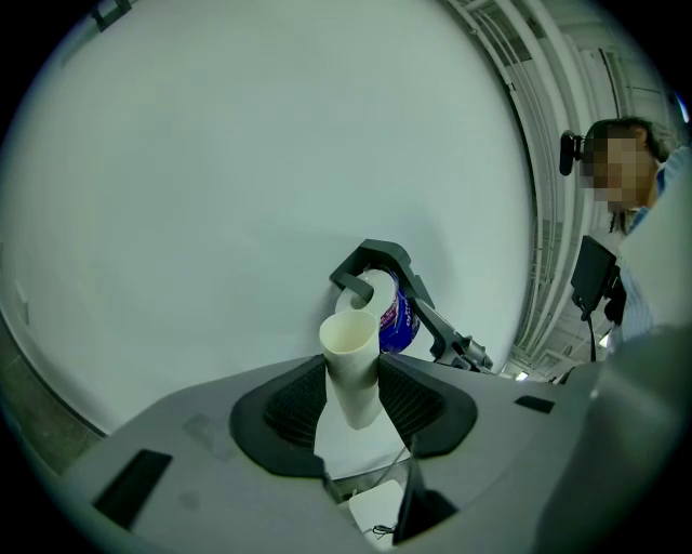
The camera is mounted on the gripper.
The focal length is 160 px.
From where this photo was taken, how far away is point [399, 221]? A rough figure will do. 31 cm
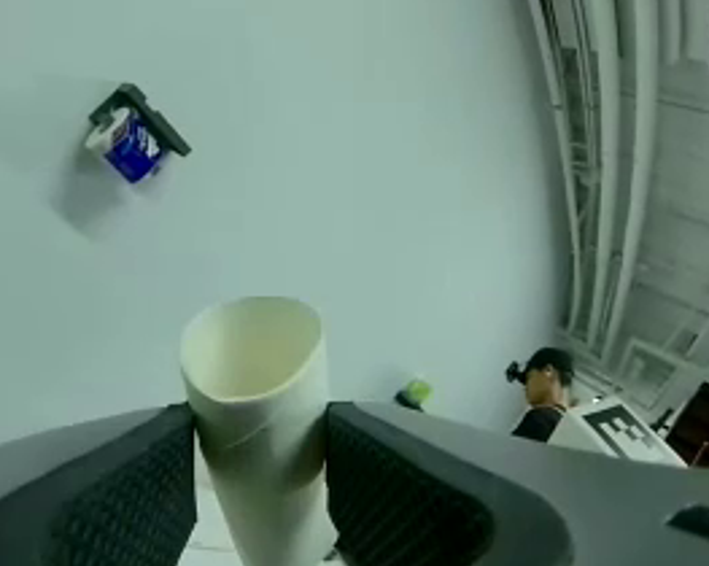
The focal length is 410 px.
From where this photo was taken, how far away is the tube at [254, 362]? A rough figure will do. 11 cm
